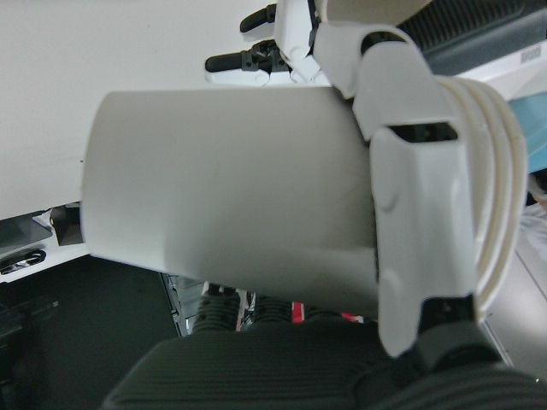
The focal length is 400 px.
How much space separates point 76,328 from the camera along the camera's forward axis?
25.53 inches

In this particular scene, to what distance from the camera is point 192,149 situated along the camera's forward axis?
102mm

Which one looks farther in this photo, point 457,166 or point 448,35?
point 448,35

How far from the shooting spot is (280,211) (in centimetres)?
9.6

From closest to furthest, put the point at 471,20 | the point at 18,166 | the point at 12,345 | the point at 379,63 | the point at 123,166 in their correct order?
the point at 379,63 < the point at 123,166 < the point at 471,20 < the point at 18,166 < the point at 12,345

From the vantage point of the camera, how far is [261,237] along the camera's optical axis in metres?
0.097

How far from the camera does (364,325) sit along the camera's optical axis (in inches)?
3.78

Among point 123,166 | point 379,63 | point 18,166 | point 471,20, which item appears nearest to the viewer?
point 379,63

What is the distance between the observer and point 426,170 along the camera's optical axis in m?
0.069

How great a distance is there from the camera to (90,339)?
0.641 metres

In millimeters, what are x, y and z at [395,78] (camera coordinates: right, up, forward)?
(24, 26, 80)

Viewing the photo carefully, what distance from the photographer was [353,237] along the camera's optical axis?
0.307ft

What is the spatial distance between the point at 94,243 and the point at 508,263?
105 millimetres

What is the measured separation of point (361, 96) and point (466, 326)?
0.167 feet

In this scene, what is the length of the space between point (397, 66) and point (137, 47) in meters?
0.374

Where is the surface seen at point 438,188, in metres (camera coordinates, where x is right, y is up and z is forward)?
(0.029, 0.003, 0.069)

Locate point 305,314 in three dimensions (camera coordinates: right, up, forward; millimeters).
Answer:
(9, -32, 118)

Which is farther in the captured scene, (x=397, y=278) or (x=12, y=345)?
(x=12, y=345)

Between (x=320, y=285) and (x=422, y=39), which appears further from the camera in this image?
(x=422, y=39)

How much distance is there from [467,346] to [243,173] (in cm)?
6.0

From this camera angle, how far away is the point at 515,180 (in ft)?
0.291

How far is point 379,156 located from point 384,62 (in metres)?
0.022
